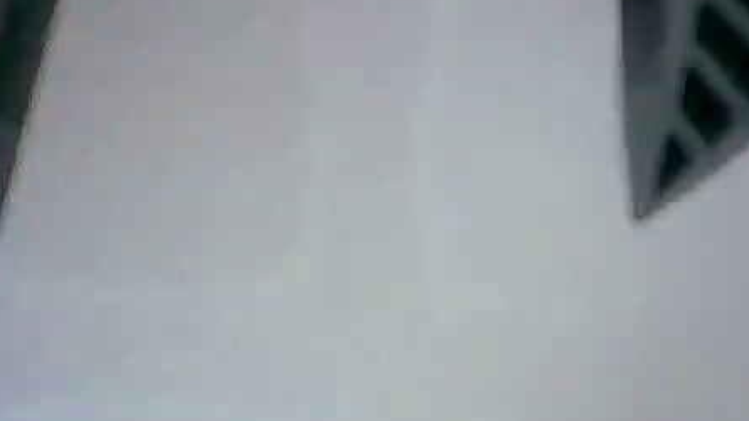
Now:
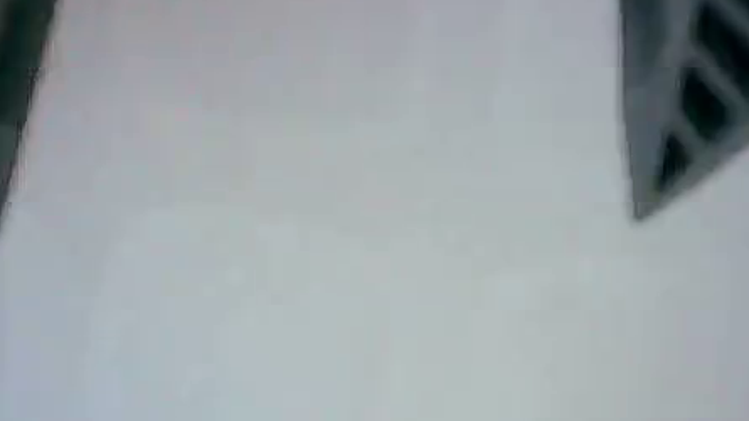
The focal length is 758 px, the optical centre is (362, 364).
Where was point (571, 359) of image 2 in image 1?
[587, 269]
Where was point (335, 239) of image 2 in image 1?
[281, 151]
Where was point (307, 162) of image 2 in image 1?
[234, 56]
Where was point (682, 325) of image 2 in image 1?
[724, 210]
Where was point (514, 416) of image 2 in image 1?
[522, 347]
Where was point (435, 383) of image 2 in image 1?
[422, 316]
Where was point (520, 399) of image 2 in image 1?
[529, 325]
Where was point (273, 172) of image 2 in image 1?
[194, 74]
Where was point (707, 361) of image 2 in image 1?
out of view
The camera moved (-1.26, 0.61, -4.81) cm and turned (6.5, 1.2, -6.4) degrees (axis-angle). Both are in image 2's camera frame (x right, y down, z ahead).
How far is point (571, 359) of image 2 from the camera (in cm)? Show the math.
In image 1: (587, 269)
Lens distortion: small
Without the rotation = (587, 269) rotated by (-6.5, -1.2, 6.4) degrees = (573, 380)
Disparity in y = 380 - 359 = 21 px
Pixels from centre = 380 - 364 = 16 px
Depth = (focal length · move down - pixels from centre · move ahead) / disparity = (758 · 0.61 - 16 · (-4.81)) / 21 = (462.38 - (-76.96)) / 21 = 539.34 / 21 = 25.7 cm
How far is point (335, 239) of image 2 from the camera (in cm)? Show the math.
In image 1: (281, 151)
Lens distortion: small
Without the rotation = (281, 151) rotated by (-6.5, -1.2, 6.4) degrees = (286, 232)
Disparity in x = 286 - 335 = -49 px
Pixels from centre = 286 - 362 = -76 px
Depth = (focal length · move right - pixels from centre · move ahead) / disparity = (758 · (-1.26) - (-76) · (-4.81)) / (-49) = (-955.08 - 365.56) / (-49) = -1320.64 / (-49) = 27.0 cm
